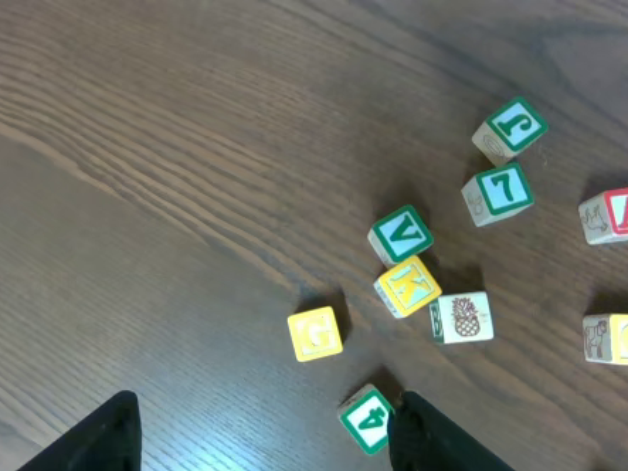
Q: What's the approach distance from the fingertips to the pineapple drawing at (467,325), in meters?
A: 0.167
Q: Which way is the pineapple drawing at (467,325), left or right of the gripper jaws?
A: right
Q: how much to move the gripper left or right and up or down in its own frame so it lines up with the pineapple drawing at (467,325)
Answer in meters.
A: right by 0.128 / down by 0.092
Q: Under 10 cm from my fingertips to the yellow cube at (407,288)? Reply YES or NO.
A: NO.
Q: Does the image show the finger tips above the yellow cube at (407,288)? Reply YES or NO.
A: NO.
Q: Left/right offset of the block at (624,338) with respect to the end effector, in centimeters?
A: right by 21.9
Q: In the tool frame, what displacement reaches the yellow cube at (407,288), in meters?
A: right by 0.094 / down by 0.076 / forward by 0.185
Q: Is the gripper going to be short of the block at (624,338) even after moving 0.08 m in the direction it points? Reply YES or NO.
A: YES.
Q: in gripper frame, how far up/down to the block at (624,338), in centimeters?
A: down by 9.3
